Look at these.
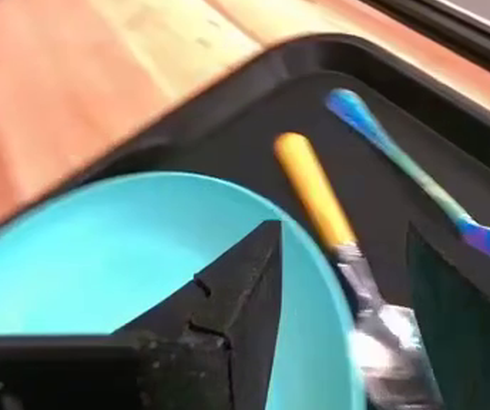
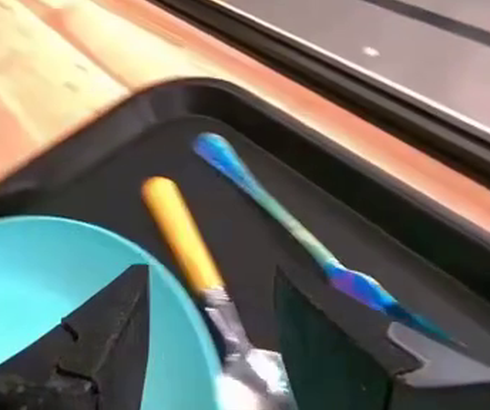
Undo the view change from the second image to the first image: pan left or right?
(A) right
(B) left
(A)

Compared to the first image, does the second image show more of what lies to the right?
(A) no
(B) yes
(B)

